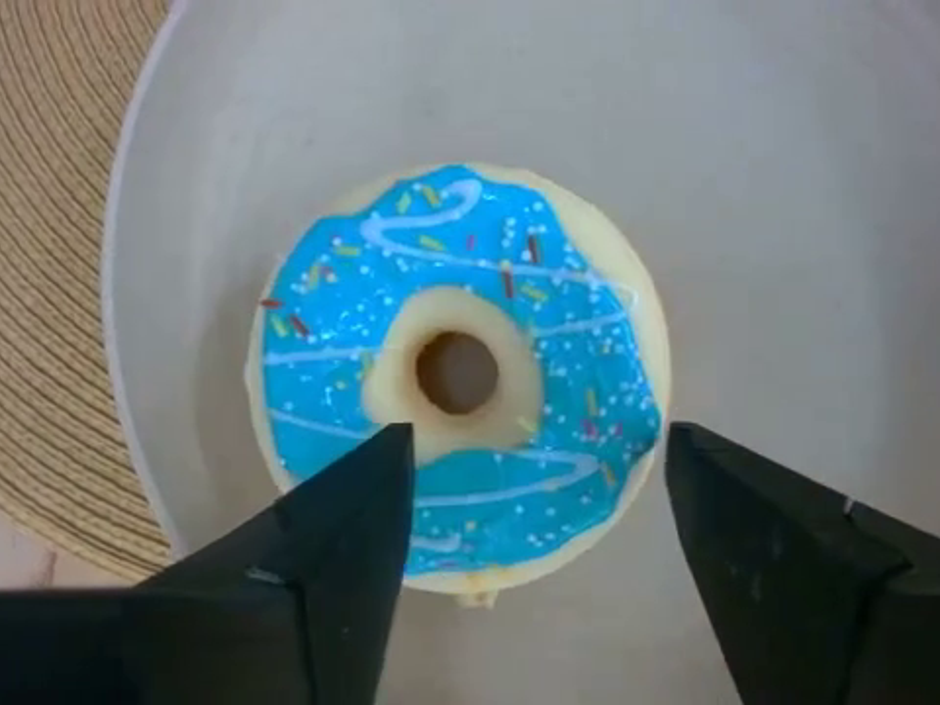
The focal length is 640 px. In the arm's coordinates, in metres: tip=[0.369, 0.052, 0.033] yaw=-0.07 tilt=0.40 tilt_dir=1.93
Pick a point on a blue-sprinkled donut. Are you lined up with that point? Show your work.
Blue-sprinkled donut: pixel (457, 373)
Spot straight below the gripper: (557, 460)
Gap right in the image ≈ -0.020 m
Gap up in the image ≈ 0.015 m
Image right, in the arm's axes = (cos(yaw), sin(yaw)) = (cos(-0.07), sin(-0.07)) = (0.998, -0.070)
Image up, in the arm's axes = (-sin(yaw), cos(yaw)) = (0.070, 0.998)
Move = gap right × image right + gap up × image up = -0.020 × (0.998, -0.070) + 0.015 × (0.070, 0.998) = (-0.019, 0.016) m
Goal = tip + move = (0.369, 0.052) + (-0.019, 0.016) = (0.350, 0.068) m
Distance to move = √((-0.019)² + 0.016²) = 0.025 m
Lined up (within 0.02 m)? 0.025 ≥ 0.02, so no
